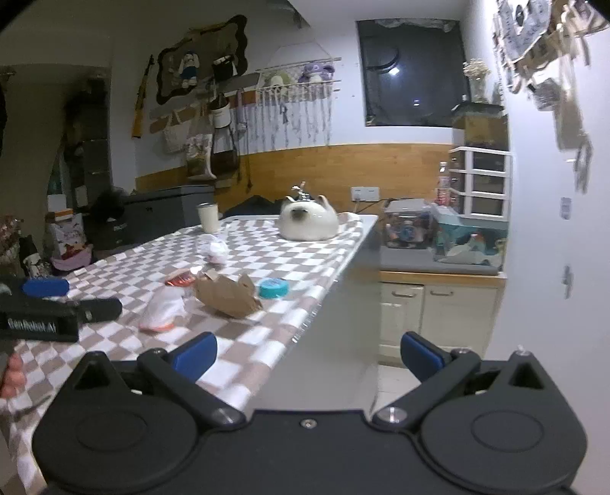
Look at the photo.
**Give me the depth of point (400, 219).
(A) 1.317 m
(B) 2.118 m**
(A)

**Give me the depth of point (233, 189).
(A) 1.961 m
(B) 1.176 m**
(A)

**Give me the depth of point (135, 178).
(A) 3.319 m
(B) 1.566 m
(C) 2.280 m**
(C)

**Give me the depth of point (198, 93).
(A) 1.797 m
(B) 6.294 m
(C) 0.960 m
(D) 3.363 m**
(A)

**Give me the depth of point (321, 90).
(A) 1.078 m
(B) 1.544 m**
(B)

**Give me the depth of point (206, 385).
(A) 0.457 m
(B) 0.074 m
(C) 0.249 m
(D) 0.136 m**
(C)

